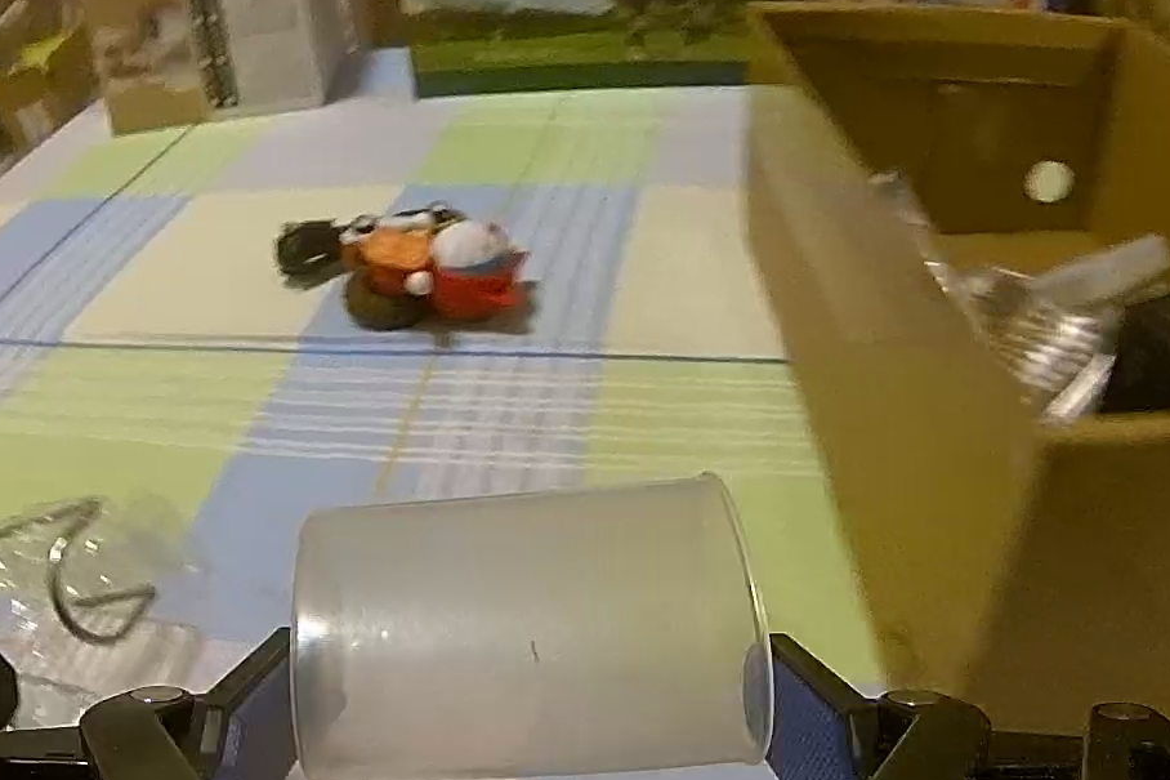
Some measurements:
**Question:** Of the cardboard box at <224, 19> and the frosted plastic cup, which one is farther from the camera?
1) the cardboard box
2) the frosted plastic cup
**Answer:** 1

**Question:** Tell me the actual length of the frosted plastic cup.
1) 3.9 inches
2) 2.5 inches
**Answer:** 2

